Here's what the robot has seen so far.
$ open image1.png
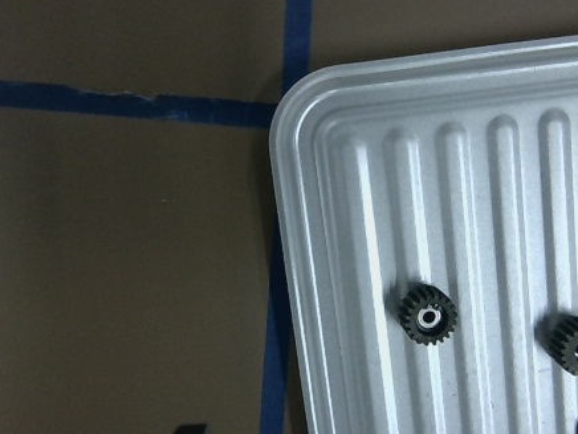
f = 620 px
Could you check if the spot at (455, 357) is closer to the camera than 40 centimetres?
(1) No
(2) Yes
(2)
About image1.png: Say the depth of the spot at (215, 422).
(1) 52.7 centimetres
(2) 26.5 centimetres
(2)
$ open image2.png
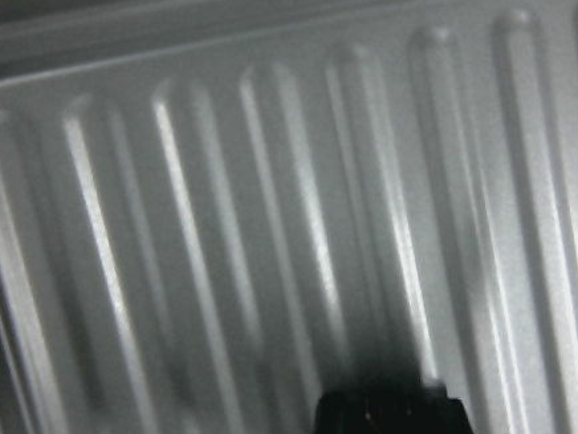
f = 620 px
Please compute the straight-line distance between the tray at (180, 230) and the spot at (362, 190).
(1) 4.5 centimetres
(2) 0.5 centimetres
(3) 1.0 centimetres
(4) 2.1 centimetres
(1)
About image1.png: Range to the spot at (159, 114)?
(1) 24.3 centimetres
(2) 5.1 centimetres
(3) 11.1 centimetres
(1)
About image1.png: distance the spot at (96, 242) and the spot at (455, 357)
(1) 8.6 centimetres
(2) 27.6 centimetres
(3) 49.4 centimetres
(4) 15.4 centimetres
(4)
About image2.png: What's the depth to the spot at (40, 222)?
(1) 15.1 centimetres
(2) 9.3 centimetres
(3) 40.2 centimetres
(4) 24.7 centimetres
(1)
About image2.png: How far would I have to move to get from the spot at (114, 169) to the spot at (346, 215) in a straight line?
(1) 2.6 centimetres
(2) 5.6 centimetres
(2)
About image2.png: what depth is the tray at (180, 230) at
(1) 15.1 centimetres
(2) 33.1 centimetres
(1)
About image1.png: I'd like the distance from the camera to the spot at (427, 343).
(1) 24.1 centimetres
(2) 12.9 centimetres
(1)
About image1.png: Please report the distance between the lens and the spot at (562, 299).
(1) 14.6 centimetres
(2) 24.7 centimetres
(2)
